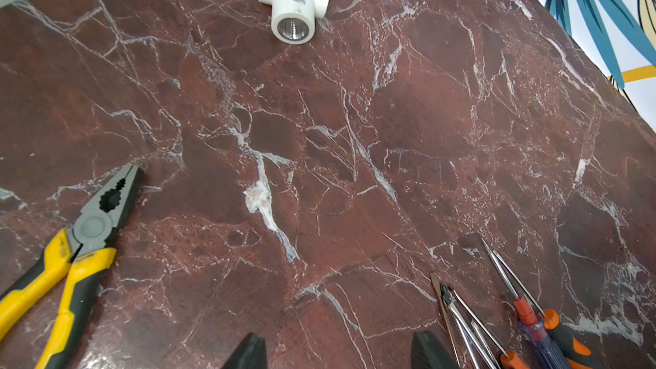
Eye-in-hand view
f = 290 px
Would moving the gripper 20 cm in its pointing direction leave it still before the screwdriver at x=550, y=356? True or false? -> false
Estimate the sideways and vertical offset of the screwdriver at x=550, y=356 from the gripper's line of sight. I need it in centimeters. Round it. -> right by 19 cm, down by 17 cm
